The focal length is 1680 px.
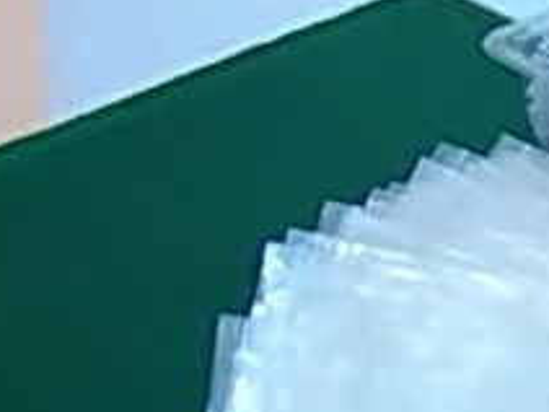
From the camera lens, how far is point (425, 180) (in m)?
0.672

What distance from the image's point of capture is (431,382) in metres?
0.556

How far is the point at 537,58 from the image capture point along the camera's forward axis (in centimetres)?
78.6

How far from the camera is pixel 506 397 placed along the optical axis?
1.803 feet

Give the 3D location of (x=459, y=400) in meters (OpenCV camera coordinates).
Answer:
(0.061, 0.064, 0.551)

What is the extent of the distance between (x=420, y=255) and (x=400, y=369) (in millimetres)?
59

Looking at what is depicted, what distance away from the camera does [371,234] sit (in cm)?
62.9

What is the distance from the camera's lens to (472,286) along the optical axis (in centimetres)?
58.6

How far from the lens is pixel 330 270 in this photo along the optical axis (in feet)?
1.972

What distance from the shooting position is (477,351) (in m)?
0.562

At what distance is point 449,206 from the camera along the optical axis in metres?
0.649

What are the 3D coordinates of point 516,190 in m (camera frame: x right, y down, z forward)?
(0.098, -0.006, 0.677)

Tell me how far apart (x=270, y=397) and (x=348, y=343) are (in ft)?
0.113

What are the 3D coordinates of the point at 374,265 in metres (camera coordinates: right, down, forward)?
(0.036, 0.021, 0.602)
